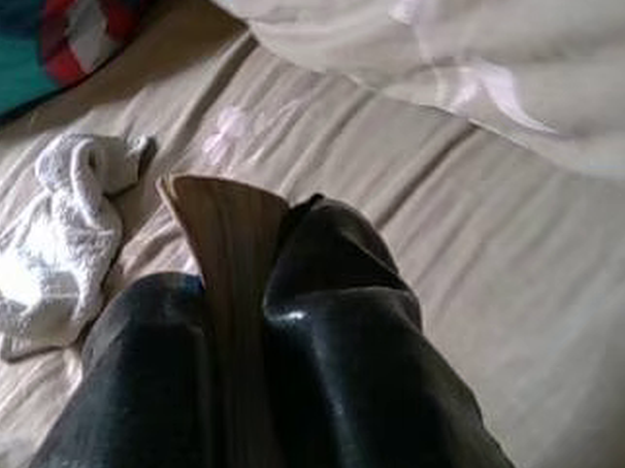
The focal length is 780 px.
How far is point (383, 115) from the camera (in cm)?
43.5
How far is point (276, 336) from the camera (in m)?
0.081
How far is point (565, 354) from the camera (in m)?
0.297
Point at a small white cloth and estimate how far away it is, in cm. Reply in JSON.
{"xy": [53, 255], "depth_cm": 55.9}
